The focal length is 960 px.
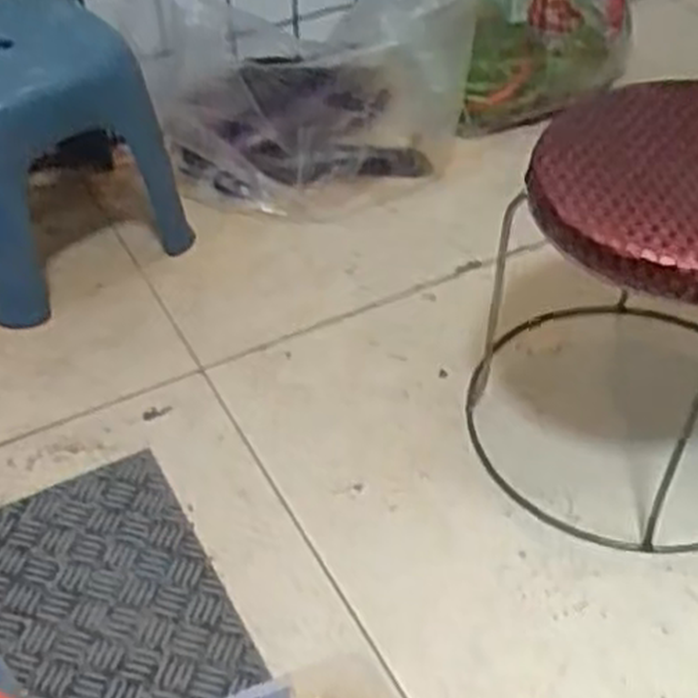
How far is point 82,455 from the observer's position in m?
1.00

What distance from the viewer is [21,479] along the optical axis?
980mm

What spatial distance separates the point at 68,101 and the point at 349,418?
0.46m

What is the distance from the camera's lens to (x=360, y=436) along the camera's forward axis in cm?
99.6

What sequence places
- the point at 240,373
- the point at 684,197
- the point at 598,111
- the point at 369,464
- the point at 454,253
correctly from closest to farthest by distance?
the point at 684,197
the point at 598,111
the point at 369,464
the point at 240,373
the point at 454,253

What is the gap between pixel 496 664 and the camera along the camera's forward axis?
826 millimetres

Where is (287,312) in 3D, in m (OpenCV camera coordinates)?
(-0.073, -0.042, 1.156)

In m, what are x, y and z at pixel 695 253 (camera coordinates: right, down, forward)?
(0.261, -0.071, 0.726)

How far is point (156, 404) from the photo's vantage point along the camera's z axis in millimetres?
1050

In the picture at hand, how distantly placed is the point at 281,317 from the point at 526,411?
0.32 meters

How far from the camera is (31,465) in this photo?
991 mm

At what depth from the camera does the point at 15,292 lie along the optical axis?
1.13m

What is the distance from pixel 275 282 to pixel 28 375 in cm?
31.1

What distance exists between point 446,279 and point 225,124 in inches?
13.37

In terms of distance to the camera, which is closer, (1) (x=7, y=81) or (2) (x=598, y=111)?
(2) (x=598, y=111)

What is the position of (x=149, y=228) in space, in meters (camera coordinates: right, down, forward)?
(-0.259, -0.155, 1.269)

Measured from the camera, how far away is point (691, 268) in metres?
0.72

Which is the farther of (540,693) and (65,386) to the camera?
(65,386)

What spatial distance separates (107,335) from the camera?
113.2 cm

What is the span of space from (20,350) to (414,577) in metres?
0.54

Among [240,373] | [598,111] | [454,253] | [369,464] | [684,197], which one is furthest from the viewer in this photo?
[454,253]

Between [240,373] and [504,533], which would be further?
[240,373]

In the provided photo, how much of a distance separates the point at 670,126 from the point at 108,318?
66.0 cm
